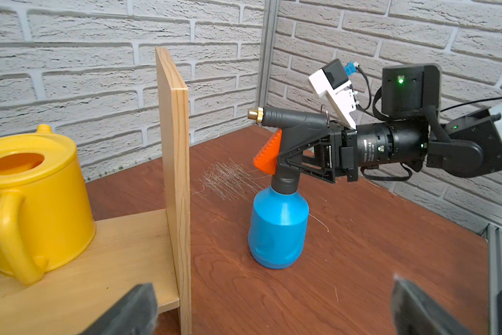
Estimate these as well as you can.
Q1. What is the fingertip distance to the yellow watering can seen at 19,176? Answer in centimeters. Answer in JSON.
A1. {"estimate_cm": 27.3}

